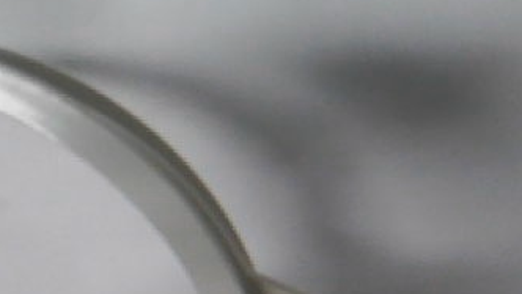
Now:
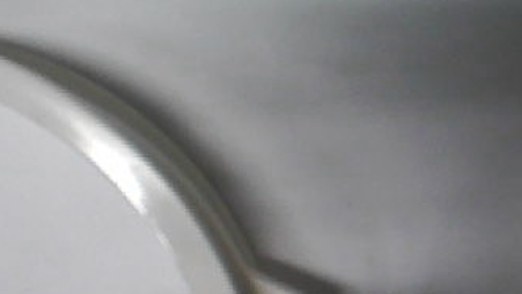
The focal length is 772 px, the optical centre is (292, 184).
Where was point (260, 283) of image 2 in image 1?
moved
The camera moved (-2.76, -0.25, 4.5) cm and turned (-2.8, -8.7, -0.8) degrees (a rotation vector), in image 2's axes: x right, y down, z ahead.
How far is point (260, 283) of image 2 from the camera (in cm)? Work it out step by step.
In image 1: it moved, so can't triangulate
Estimated depth: about 11.8 cm
